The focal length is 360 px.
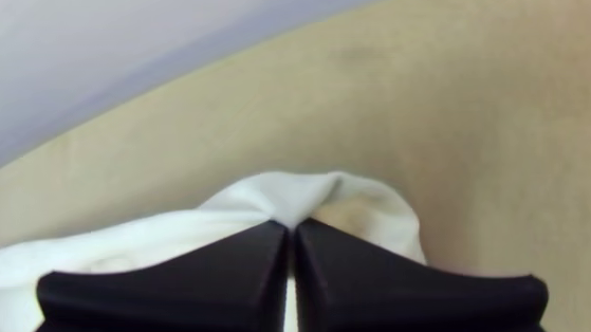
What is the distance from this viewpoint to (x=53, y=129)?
42.5 centimetres

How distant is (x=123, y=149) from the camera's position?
0.279 metres

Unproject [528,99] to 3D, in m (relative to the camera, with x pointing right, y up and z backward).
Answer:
(0.139, 0.036, -0.182)

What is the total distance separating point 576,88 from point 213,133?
246 mm

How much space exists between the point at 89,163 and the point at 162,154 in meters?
0.091

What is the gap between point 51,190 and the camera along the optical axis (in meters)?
0.304

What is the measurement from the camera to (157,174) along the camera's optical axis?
0.849 ft

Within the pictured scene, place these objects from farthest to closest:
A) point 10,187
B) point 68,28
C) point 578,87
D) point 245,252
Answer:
point 10,187, point 68,28, point 578,87, point 245,252

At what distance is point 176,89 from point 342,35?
0.137m

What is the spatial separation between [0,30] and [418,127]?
0.389 metres

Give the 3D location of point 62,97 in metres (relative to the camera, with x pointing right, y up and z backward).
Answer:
(-0.285, 0.077, -0.374)

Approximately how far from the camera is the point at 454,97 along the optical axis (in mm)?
199

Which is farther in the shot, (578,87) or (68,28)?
(68,28)

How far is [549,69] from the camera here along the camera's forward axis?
18.0cm

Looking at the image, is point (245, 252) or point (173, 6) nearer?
point (245, 252)

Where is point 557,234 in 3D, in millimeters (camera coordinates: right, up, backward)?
(142, -41, -158)

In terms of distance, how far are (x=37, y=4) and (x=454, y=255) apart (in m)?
0.382

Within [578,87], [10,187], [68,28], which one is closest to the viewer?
[578,87]

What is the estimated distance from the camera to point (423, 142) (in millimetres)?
199

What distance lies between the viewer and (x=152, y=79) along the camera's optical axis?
0.375m

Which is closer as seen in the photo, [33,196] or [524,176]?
[524,176]

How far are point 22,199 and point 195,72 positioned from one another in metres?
0.258

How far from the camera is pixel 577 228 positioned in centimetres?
15.4
